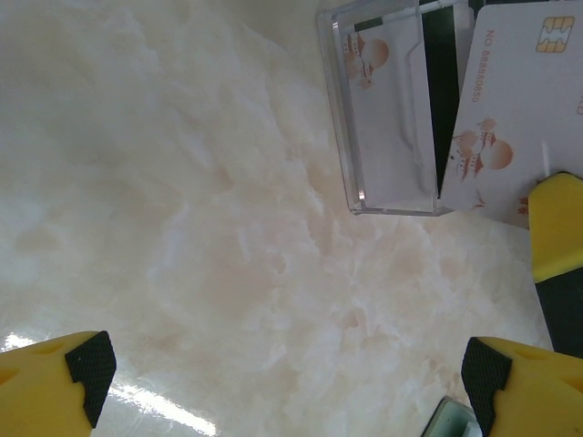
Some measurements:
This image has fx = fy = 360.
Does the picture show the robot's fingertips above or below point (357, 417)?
above
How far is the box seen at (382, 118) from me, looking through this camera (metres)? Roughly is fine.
0.18 meters
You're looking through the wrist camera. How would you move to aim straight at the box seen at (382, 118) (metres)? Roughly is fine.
right by 0.05 meters / up by 0.04 meters
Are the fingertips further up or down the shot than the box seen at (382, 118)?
down
